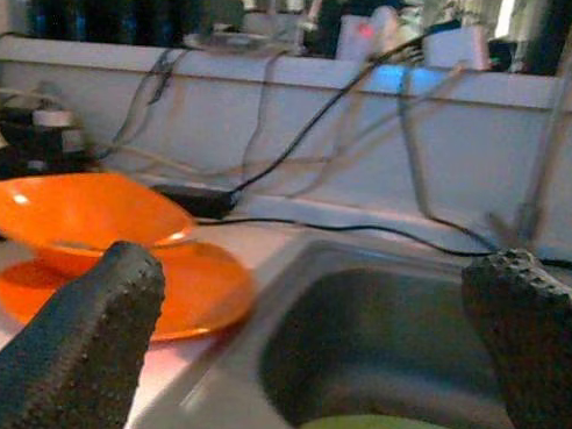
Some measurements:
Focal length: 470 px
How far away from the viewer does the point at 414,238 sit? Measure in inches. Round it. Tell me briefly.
Looks like 26 inches.
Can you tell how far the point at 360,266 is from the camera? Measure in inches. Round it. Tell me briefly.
Maybe 23 inches.
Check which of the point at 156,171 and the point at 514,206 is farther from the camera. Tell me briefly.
The point at 156,171 sits farther back.
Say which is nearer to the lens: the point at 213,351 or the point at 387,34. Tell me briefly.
The point at 213,351 is closer to the camera.
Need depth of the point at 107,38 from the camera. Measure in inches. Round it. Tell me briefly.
The point at 107,38 sits about 32 inches away.
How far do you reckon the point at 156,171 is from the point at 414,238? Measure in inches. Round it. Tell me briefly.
They're about 17 inches apart.
